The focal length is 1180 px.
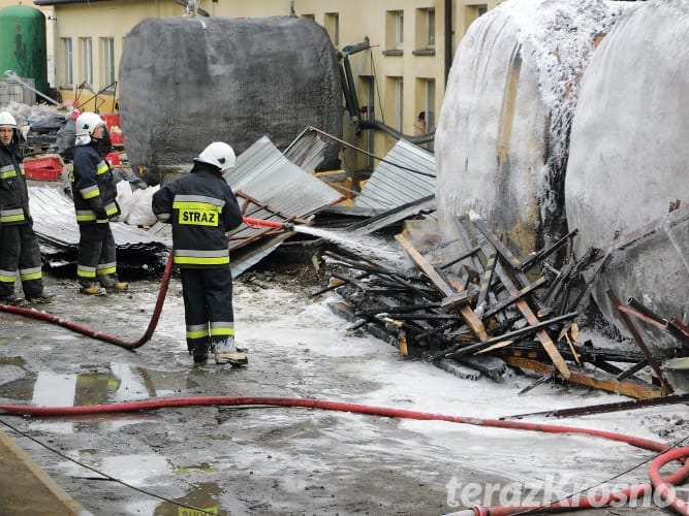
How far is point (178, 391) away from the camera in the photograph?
8.27 m

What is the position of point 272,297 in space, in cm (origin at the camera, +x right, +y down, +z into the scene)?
(-73, 40, 1182)

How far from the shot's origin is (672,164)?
7882 mm

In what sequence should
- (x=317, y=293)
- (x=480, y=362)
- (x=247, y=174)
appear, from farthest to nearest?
(x=247, y=174) > (x=317, y=293) > (x=480, y=362)

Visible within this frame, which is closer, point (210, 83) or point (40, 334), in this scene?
point (40, 334)

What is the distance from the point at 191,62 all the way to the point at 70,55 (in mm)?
15817

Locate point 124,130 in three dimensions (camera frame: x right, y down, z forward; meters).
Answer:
(-3.29, -1.91, 17.57)

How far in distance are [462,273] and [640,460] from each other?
3877 millimetres

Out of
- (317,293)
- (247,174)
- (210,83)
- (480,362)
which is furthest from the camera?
(210,83)

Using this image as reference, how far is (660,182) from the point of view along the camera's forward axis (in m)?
8.00

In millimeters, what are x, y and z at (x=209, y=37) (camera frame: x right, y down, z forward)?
(-1963, -3199, 17066)

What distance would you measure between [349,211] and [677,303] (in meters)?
5.50

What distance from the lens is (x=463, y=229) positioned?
34.2 feet

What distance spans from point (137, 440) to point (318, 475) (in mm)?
1294

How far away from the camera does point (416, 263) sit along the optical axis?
9981 millimetres

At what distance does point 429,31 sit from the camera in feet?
55.6

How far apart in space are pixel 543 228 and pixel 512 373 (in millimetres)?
1743

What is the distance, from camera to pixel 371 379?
8759 millimetres

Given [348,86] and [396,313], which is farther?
[348,86]

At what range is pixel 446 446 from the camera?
22.6 feet

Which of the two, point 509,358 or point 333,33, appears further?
point 333,33

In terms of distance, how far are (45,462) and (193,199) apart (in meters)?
2.94

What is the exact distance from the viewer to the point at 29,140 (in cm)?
2386
